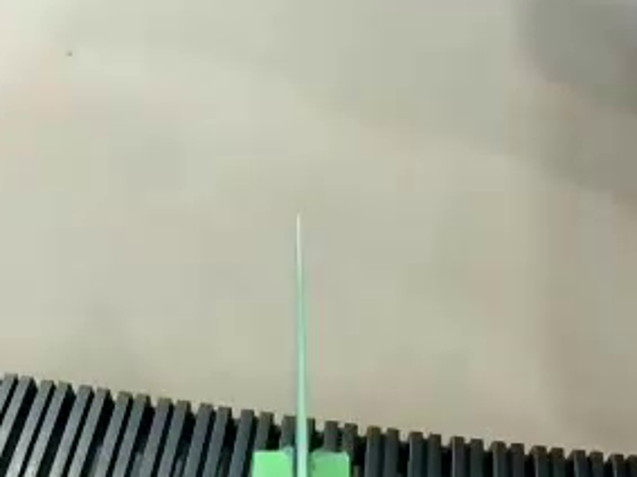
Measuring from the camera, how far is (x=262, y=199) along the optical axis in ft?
1.347

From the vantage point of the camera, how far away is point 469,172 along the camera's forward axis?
0.437m

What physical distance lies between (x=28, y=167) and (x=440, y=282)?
229 mm

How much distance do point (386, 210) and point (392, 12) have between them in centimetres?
21.1

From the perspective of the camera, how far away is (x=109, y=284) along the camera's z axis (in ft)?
1.195

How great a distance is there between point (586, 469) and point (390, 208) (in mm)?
174

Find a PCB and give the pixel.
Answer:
(300, 376)

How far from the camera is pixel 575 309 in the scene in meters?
0.369

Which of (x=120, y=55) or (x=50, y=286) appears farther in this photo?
(x=120, y=55)

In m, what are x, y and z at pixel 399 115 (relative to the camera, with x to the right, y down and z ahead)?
(0.048, -0.072, 0.469)

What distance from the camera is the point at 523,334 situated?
1.168ft

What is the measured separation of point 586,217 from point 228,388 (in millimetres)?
214

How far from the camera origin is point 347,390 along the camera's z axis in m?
0.330

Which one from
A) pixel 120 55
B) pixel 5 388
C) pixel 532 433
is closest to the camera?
pixel 5 388

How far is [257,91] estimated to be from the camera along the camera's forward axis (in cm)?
48.1

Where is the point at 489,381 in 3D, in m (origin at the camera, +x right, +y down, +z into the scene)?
(0.073, 0.060, 0.336)

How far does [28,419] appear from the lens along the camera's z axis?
0.933ft
